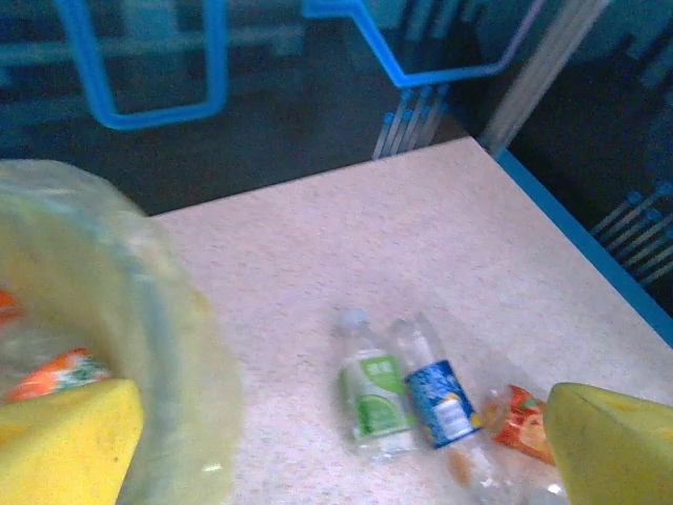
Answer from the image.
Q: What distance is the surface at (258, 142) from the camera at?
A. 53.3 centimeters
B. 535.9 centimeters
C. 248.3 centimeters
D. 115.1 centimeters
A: A
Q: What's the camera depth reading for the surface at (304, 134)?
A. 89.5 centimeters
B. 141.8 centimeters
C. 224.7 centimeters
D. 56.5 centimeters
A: D
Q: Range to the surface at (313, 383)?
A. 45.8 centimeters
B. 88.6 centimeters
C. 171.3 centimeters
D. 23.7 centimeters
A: A
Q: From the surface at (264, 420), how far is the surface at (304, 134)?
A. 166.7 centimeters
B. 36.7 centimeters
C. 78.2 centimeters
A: B
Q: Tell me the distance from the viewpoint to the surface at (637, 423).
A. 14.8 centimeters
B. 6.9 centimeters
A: B
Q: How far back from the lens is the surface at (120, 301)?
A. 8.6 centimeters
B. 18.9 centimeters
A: B
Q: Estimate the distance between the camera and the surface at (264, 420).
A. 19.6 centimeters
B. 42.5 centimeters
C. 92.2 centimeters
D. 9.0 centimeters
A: B
